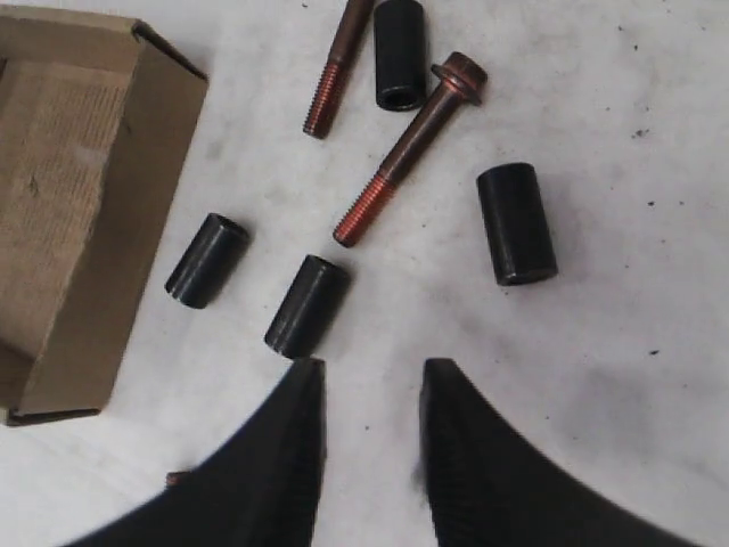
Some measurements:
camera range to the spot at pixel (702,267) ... 6.0 in.
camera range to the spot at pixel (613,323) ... 6.3 in.
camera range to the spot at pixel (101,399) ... 9.2 in.
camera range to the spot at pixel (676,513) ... 5.7 in.
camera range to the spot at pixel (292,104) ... 8.7 in.
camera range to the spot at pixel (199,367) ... 8.6 in.
